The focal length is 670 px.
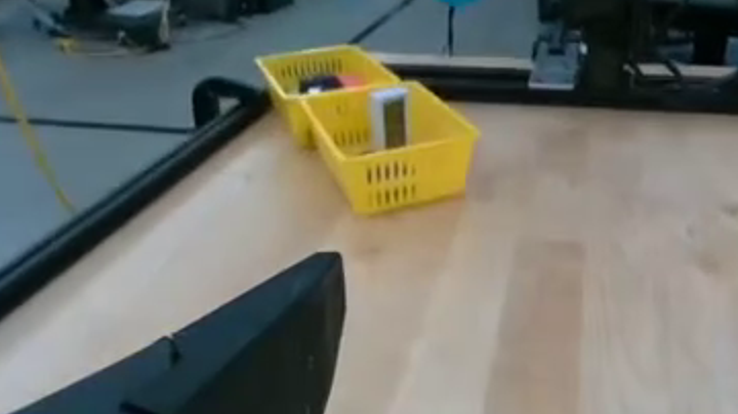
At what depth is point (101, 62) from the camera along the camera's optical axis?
13.807 ft

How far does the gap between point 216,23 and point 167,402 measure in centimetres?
517.7

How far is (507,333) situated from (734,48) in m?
0.741

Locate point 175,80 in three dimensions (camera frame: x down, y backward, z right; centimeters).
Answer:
(-69.6, -381.5, -103.5)

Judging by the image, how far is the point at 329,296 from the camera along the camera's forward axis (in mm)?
100

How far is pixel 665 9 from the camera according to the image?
0.860 metres

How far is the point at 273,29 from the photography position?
4.696 metres

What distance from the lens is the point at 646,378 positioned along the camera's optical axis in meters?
0.343

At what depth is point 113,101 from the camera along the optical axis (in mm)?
3587

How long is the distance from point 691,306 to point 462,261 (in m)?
0.154

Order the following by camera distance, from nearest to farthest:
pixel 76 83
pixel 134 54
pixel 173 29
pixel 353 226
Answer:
pixel 353 226 → pixel 76 83 → pixel 134 54 → pixel 173 29

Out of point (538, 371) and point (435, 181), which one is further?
point (435, 181)

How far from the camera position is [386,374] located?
0.373 m

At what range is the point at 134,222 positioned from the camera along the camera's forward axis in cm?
55.4

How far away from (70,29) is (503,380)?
485.7 centimetres

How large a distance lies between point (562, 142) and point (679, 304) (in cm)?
25.8

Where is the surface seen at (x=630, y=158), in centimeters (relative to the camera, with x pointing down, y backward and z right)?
(-4.3, -57.7, 23.9)

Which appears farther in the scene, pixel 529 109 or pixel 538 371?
pixel 529 109

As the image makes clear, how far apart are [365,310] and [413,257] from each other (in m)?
0.063

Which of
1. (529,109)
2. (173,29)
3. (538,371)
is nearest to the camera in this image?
(538,371)

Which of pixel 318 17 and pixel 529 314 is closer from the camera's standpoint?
pixel 529 314

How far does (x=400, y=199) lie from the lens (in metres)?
0.525

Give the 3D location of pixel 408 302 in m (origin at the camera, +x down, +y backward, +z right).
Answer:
(0.060, -0.425, 0.027)
